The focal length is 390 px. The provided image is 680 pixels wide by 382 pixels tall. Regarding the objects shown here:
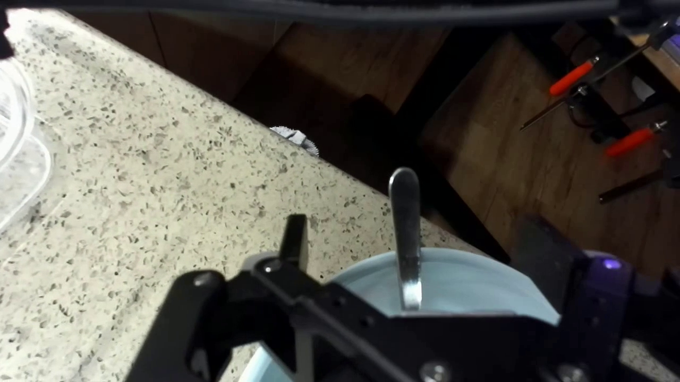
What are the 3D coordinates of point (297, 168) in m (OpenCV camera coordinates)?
(-0.030, -0.015, 0.260)

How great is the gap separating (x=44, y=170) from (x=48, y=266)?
56 mm

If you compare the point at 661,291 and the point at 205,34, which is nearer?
the point at 661,291

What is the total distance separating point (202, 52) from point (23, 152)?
2.017 ft

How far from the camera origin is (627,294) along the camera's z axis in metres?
0.096

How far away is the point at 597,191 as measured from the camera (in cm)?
137.9

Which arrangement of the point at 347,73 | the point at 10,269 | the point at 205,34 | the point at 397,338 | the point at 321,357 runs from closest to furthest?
1. the point at 397,338
2. the point at 321,357
3. the point at 10,269
4. the point at 205,34
5. the point at 347,73

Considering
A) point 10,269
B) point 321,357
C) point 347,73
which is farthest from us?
point 347,73

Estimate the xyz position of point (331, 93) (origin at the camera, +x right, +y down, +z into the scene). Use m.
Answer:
(-0.036, -0.319, 1.262)

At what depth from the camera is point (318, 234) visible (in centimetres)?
24.9

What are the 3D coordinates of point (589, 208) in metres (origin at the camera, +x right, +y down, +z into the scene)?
(0.855, 0.057, 1.348)

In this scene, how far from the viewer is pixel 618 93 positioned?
1.547 meters

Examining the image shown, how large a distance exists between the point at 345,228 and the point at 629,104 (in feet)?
5.749

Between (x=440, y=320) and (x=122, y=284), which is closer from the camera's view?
(x=440, y=320)

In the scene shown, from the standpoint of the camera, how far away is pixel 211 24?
2.469 feet

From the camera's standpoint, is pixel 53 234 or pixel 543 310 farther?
pixel 53 234

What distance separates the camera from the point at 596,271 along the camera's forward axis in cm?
11.0

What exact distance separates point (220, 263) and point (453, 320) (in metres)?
0.168

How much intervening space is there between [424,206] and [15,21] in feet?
3.537

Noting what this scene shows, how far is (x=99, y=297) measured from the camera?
21.1 cm

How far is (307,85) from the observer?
1.249 m

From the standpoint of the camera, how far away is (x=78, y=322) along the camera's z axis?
0.205 m

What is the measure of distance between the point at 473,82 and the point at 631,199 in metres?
0.705
